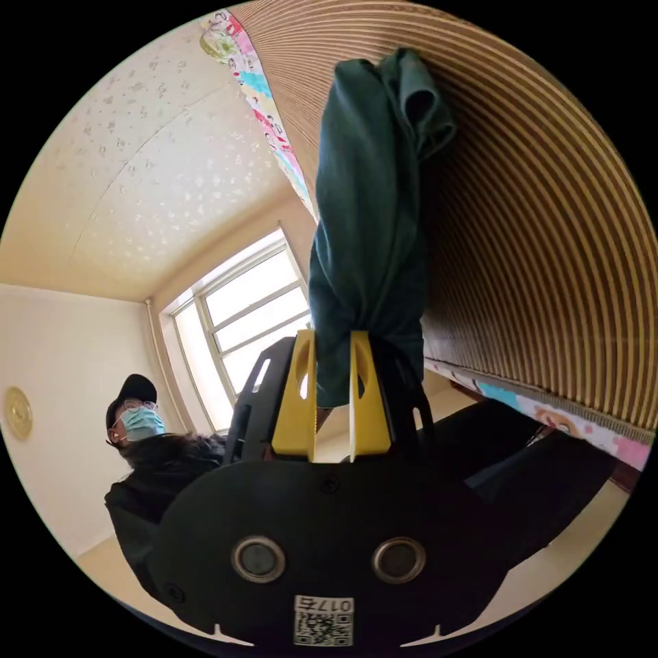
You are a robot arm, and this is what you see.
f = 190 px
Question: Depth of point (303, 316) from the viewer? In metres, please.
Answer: Somewhere near 1.85 metres.

